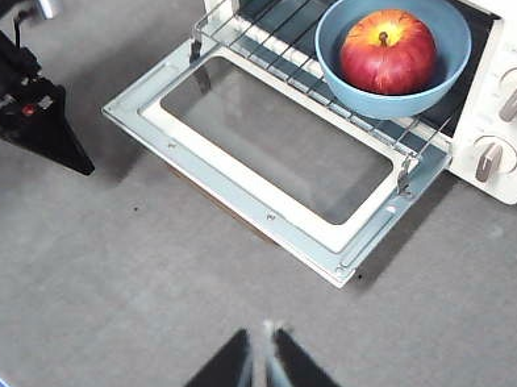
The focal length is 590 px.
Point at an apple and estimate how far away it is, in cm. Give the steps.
Pixel: (387, 53)
Opposite edges: (340, 52), (436, 52)
Size in pixels = 436 − 340 = 96 px
True size ≈ 7.3 cm
Distance from the camera = focal length × true size ÷ size in pixels = 590 × 7.3 ÷ 96 = 44.9 cm
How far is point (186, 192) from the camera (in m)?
0.574
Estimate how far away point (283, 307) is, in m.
0.511
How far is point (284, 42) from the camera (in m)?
0.599
